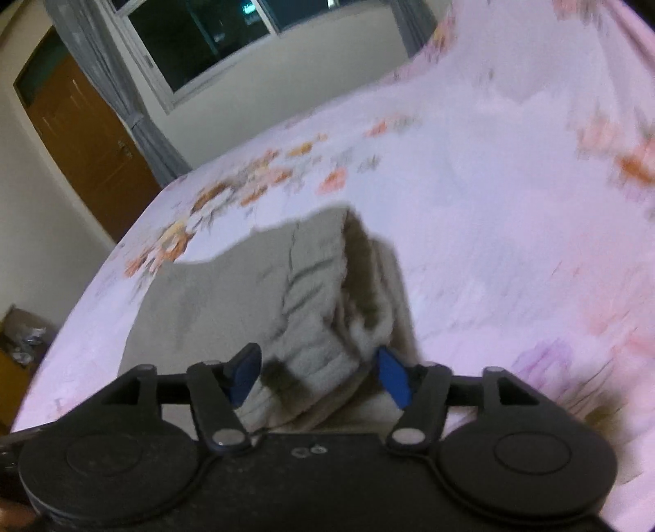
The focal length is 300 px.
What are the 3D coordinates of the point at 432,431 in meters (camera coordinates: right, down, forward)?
(0.025, 0.034, 0.058)

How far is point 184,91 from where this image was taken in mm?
1629

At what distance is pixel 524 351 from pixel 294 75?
1966 mm

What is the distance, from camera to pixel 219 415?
0.209 ft

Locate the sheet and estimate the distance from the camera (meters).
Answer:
(491, 245), 0.227 meters

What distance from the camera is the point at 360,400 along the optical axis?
5.72 inches

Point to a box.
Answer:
(20, 339)

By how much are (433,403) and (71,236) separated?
288.6 centimetres

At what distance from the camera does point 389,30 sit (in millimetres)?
1385

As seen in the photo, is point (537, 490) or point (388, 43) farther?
point (388, 43)

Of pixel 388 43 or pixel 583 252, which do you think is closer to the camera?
pixel 583 252

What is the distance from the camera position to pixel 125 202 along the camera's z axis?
6.843 ft

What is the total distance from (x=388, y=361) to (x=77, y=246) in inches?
112.10

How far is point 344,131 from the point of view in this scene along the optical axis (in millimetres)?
623

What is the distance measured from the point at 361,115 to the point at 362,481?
76.3cm

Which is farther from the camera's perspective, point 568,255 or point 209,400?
point 568,255

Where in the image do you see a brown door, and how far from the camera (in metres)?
(90,143), 1.715 metres

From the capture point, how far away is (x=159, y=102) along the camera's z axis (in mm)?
1643

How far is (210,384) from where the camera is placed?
0.079 meters

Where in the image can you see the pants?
(310, 310)

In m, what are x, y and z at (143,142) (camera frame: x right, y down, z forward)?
(-1.192, -0.917, 1.650)
